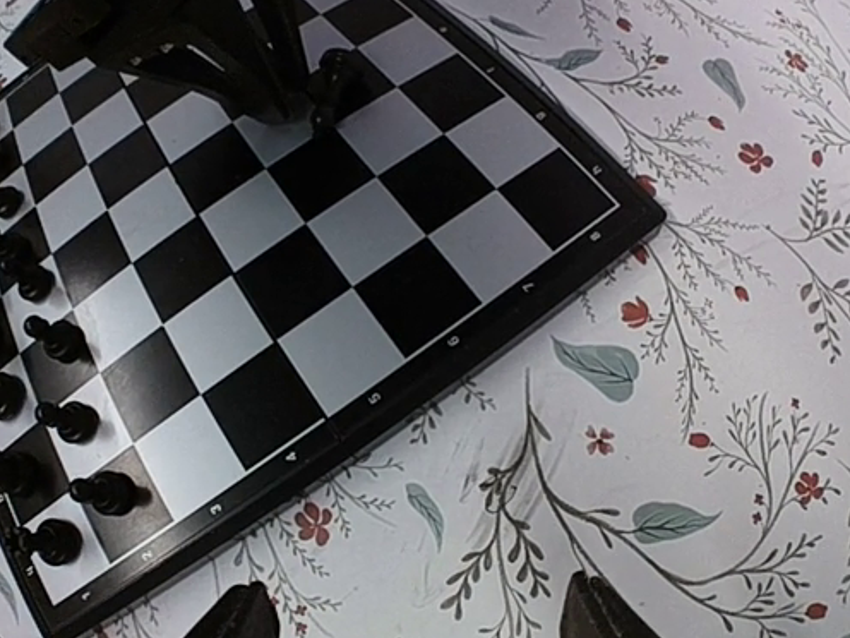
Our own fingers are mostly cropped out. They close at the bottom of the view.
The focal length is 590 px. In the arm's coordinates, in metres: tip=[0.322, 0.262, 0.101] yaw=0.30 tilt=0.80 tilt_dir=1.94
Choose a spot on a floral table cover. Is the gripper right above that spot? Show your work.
Floral table cover: at (749, 470)
Going straight down, the gripper lands at: (435, 568)
Offset right in the image ~ 0.114 m
Offset up in the image ~ 0.023 m
Image right, in the arm's axes = (cos(yaw), sin(yaw)) = (cos(0.30), sin(0.30)) = (0.955, 0.296)
Image up, in the arm's axes = (-sin(yaw), cos(yaw)) = (-0.296, 0.955)
Move = offset right * image right + offset up * image up = 0.114 * (0.955, 0.296) + 0.023 * (-0.296, 0.955) = (0.102, 0.056) m
Target = tip + move = (0.322, 0.262) + (0.102, 0.056) = (0.424, 0.318) m
Length of the move = sqrt(0.102**2 + 0.056**2) = 0.116 m
Lined up (within 0.02 m)? 0.116 >= 0.02, so no
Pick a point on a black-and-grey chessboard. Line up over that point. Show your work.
Black-and-grey chessboard: at (273, 288)
Going straight down, the gripper lands at: (435, 568)
Offset right in the image ~ -0.054 m
Offset up in the image ~ 0.095 m
Image right, in the arm's axes = (cos(yaw), sin(yaw)) = (cos(0.30), sin(0.30)) = (0.955, 0.296)
Image up, in the arm's axes = (-sin(yaw), cos(yaw)) = (-0.296, 0.955)
Move = offset right * image right + offset up * image up = -0.054 * (0.955, 0.296) + 0.095 * (-0.296, 0.955) = (-0.080, 0.075) m
Target = tip + move = (0.322, 0.262) + (-0.080, 0.075) = (0.242, 0.337) m
Length of the move = sqrt((-0.080)**2 + 0.075**2) = 0.110 m
Lined up to begin with (within 0.02 m)? 0.110 >= 0.02, so no
